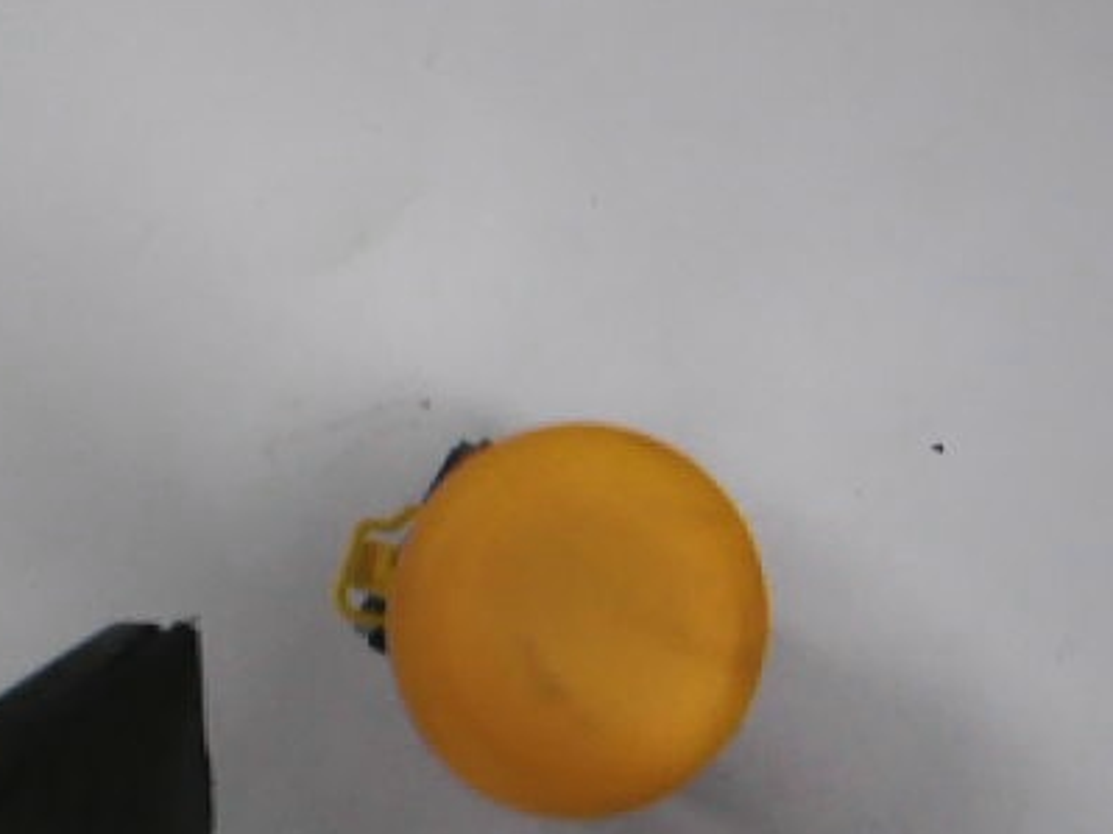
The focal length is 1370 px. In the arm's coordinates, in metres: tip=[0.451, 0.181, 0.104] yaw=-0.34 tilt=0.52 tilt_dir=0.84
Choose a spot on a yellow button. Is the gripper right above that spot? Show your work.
Yellow button: at (576, 609)
Going straight down, the gripper lands at: (621, 755)
Error right in the picture ≈ -0.005 m
Error up in the picture ≈ 0.014 m
Picture right, in the arm's axes = (cos(yaw), sin(yaw)) = (cos(-0.34), sin(-0.34)) = (0.943, -0.333)
Picture up, in the arm's axes = (-sin(yaw), cos(yaw)) = (0.333, 0.943)
Move = error right · picture right + error up · picture up = -0.005 · (0.943, -0.333) + 0.014 · (0.333, 0.943) = (0.000, 0.015) m
Goal = tip + move = (0.451, 0.181) + (0.000, 0.015) = (0.451, 0.196) m
Distance to move = √(0.000² + 0.015²) = 0.015 m
Lined up (within 0.02 m)? 0.015 < 0.02, so yes
